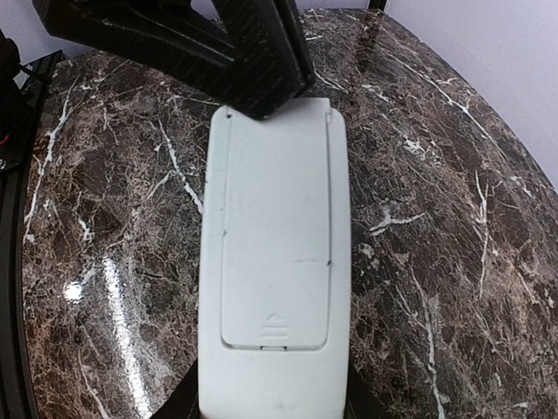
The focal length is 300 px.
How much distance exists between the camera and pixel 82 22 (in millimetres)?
60

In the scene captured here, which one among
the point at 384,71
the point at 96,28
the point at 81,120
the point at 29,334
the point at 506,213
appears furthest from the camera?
the point at 384,71

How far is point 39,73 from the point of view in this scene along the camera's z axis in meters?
0.361

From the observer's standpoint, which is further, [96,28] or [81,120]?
[81,120]

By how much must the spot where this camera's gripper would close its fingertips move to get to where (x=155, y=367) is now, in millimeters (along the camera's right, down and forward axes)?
(-90, 70, 106)

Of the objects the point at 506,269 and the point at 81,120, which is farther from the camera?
the point at 81,120

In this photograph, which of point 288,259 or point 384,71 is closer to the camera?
point 288,259

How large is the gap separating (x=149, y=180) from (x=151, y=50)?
0.239 metres

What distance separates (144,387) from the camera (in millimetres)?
190

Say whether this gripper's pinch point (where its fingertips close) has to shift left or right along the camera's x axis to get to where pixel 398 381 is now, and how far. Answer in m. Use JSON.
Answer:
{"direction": "right", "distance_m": 0.104}

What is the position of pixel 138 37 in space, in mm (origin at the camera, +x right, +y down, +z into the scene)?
(-34, -44, 63)

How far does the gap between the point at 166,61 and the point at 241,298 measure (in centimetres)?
6.1

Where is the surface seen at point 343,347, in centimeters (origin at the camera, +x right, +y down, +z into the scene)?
(1.6, 3.1, 6.2)

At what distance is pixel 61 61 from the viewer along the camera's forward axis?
0.412 metres

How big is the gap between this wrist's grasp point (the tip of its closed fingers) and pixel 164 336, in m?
0.154

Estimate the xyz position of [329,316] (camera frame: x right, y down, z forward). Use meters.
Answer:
(0.013, 0.024, 0.063)

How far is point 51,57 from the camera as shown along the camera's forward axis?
423 millimetres

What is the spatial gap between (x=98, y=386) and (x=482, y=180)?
46.5cm

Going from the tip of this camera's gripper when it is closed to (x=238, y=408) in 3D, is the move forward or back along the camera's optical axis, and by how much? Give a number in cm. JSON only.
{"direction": "back", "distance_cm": 3.5}

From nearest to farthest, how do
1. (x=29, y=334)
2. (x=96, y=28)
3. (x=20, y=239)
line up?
(x=96, y=28), (x=29, y=334), (x=20, y=239)

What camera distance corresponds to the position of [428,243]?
266 millimetres

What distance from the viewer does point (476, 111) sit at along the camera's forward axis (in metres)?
0.388

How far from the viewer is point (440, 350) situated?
214mm

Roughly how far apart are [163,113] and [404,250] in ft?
1.010

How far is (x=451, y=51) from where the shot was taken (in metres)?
0.469

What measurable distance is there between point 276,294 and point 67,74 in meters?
0.531

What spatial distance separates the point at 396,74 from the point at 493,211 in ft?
0.841
